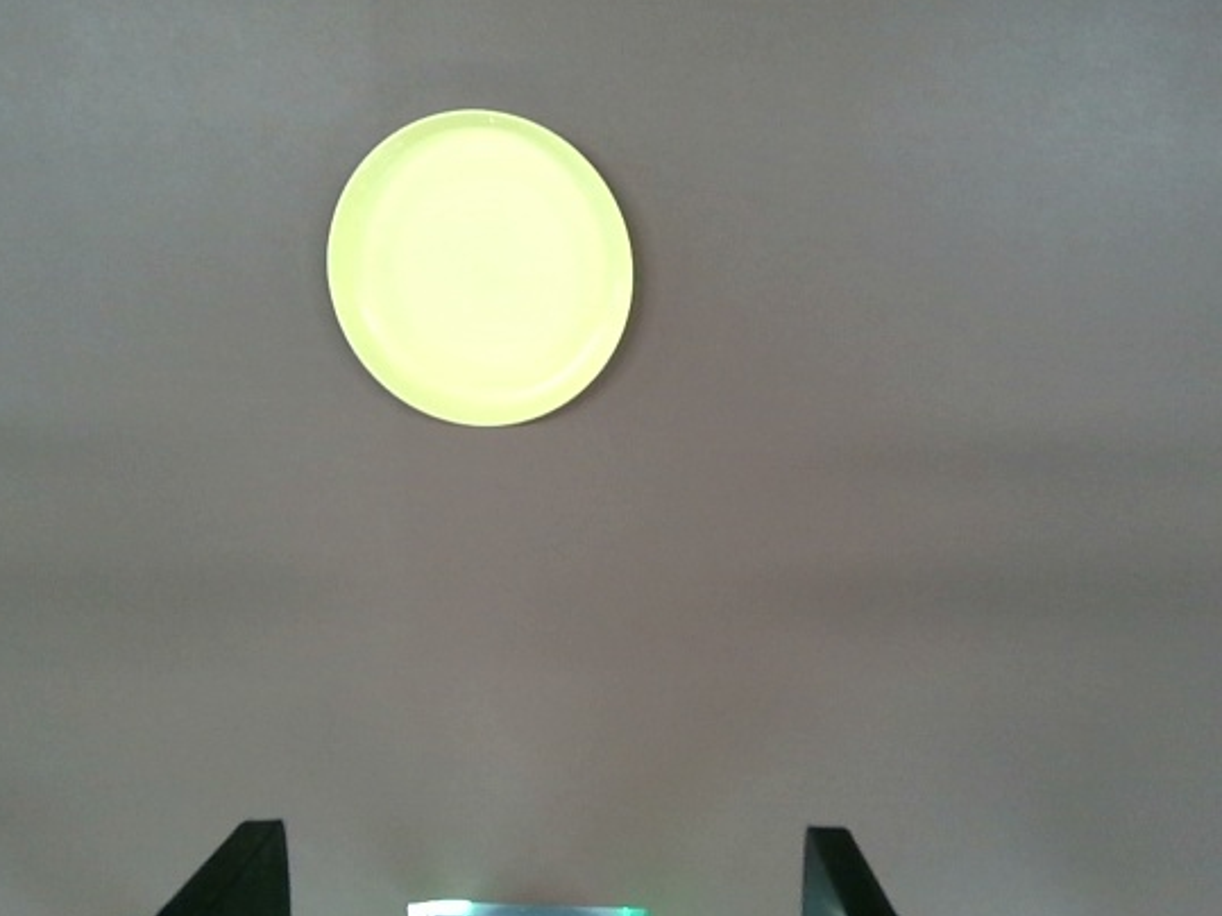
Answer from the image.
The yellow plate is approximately 18.5 cm in width.
